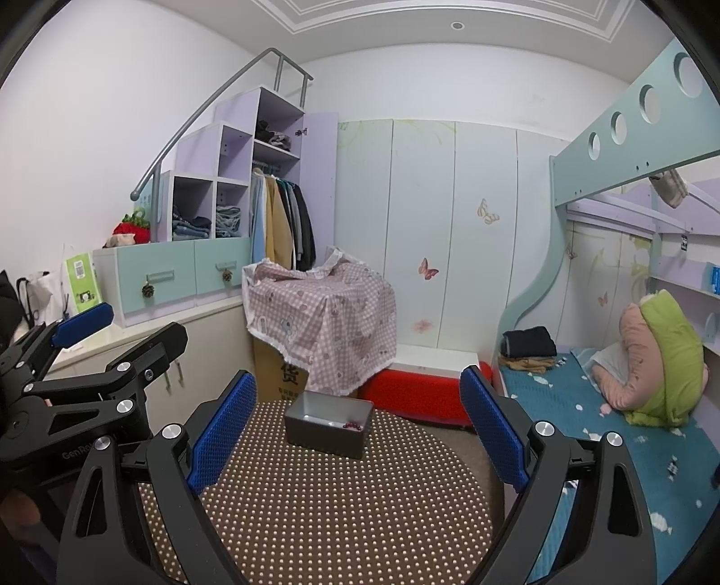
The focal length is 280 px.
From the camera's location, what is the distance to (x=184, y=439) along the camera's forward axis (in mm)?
67

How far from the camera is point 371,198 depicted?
171.7cm

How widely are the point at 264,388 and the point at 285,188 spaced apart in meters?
1.15

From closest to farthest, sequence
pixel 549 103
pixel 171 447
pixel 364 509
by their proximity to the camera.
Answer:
1. pixel 171 447
2. pixel 364 509
3. pixel 549 103

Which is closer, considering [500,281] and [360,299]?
[360,299]

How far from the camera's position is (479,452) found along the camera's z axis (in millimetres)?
1253

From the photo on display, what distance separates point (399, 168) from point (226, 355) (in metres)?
1.47

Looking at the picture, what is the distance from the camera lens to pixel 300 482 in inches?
14.51

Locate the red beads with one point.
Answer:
(353,425)

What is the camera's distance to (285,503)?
0.32 metres

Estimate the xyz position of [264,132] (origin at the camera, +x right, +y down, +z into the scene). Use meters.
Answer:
(-0.553, -1.021, 1.418)

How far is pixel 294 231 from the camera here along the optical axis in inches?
63.44

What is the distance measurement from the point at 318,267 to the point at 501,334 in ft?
4.05

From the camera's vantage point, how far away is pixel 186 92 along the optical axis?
3.472ft

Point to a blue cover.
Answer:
[637,450]

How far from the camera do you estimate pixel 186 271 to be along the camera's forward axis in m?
1.03

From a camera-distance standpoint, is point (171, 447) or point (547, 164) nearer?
point (171, 447)

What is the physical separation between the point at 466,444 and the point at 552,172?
1.70 meters

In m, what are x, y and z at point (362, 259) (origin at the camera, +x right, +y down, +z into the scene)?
(0.048, -0.262, 1.819)
